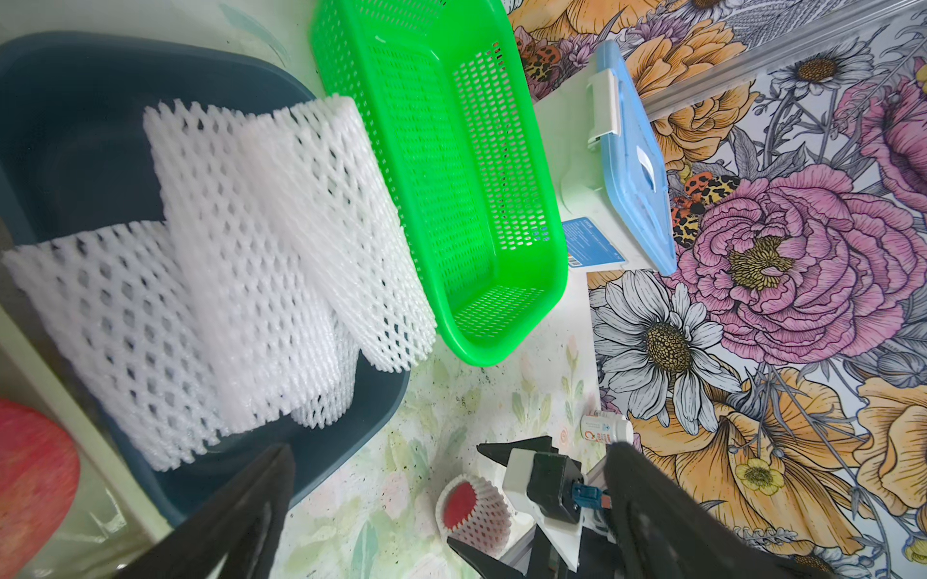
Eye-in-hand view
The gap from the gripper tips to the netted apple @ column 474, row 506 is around 26.7 centimeters.
